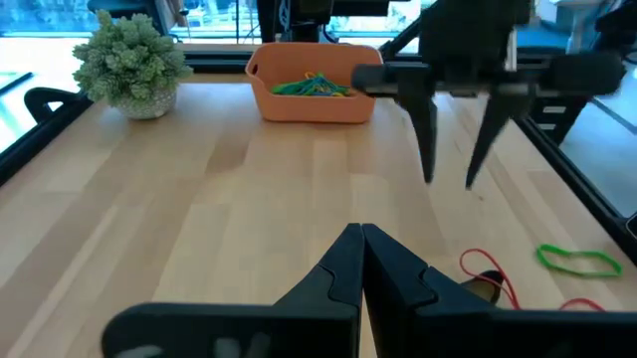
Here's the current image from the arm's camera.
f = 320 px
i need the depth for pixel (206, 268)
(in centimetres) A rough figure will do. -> 31
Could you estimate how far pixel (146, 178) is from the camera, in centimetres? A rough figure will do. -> 41
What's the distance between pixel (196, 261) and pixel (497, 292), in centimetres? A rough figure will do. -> 28
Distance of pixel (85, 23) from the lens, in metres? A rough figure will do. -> 3.04
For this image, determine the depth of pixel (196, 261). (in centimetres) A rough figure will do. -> 32
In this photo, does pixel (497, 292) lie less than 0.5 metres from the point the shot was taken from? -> yes
